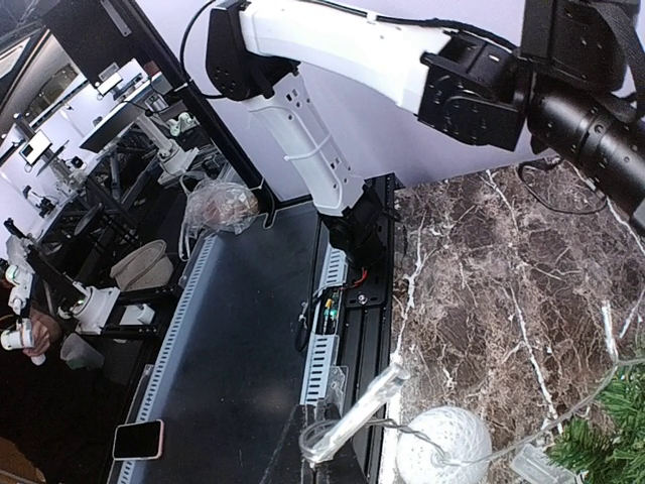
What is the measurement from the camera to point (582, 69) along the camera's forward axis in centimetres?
13.8

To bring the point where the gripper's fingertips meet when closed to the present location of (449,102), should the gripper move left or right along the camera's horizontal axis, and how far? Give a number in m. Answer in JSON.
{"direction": "right", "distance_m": 0.094}

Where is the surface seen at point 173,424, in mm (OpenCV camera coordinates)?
(-253, 329, 535)

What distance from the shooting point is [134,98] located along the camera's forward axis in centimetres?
73.6

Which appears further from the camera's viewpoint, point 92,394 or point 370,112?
point 92,394

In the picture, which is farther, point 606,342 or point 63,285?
point 63,285

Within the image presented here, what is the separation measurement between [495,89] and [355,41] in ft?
0.37

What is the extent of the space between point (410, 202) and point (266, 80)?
15.28 inches

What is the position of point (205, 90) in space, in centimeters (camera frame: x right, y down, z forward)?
(-21.4, -30.2, 61.6)

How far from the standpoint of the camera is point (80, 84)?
3063mm

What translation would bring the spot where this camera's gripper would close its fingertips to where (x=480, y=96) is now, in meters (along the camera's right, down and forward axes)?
(0.109, -0.148, 0.102)

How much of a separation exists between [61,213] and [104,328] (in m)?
2.50

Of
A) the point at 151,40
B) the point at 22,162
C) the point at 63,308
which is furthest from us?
the point at 22,162

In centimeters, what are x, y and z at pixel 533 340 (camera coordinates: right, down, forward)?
(28.1, 12.4, 36.8)

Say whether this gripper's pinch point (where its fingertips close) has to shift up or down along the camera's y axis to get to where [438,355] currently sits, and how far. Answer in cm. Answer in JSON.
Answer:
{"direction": "down", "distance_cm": 9.7}

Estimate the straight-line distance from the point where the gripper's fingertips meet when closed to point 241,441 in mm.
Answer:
458

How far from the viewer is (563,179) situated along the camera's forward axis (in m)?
0.49

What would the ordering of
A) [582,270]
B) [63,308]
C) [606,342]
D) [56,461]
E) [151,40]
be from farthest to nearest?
[63,308], [56,461], [151,40], [582,270], [606,342]

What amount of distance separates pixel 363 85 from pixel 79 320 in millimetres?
925

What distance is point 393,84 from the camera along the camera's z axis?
23.8cm

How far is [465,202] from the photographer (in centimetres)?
56.8

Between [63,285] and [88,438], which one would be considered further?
[63,285]

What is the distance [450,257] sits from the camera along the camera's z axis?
512 mm

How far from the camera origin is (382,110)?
1.963 ft

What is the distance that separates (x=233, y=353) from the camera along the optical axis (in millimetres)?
586

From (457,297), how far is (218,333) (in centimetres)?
43.7

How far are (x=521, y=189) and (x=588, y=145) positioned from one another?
41.3cm
